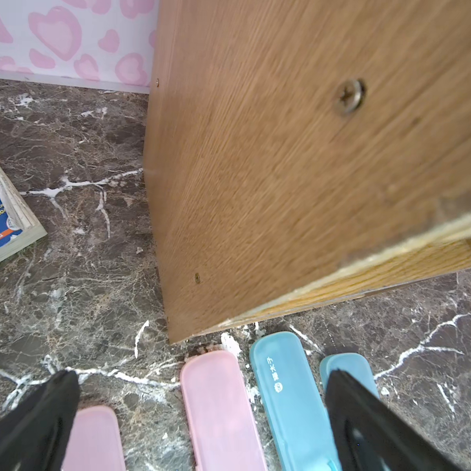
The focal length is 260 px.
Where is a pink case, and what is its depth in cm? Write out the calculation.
Location: (227, 445)
Opposite edges: (188, 421), (250, 409)
Size in the image = √((250 - 188)² + (421 - 409)²) = 63 px
Actual size ≈ 7.5 cm
Distance = focal length × actual size / size in the image = 260 × 7.5 / 63 = 31.0 cm
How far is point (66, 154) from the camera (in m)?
0.395
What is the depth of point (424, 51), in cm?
5.0
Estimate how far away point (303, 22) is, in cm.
7.8
